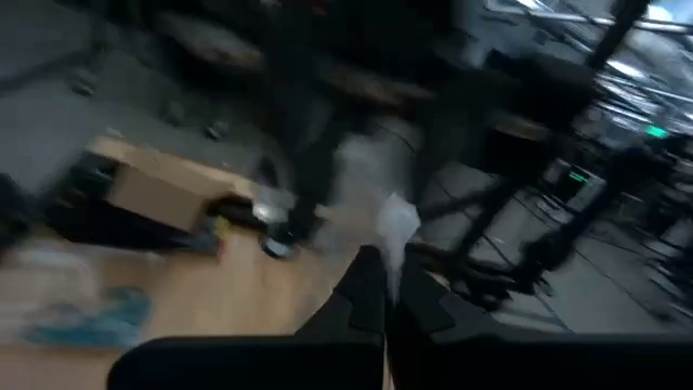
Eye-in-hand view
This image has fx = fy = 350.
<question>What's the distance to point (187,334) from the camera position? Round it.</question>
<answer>41 cm</answer>
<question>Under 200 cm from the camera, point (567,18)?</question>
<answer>no</answer>
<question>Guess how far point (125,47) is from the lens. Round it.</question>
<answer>302 cm</answer>
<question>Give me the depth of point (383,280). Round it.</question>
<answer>8 cm</answer>
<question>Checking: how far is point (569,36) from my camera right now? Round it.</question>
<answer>436 cm</answer>
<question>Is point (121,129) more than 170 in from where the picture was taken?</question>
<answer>no</answer>
